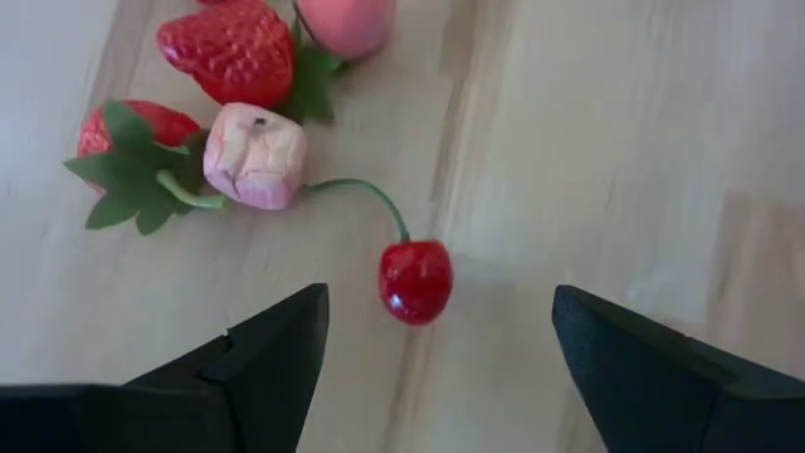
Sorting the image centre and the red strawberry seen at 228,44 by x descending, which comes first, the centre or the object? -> the centre
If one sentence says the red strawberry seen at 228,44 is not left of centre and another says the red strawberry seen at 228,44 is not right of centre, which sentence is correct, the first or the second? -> the second
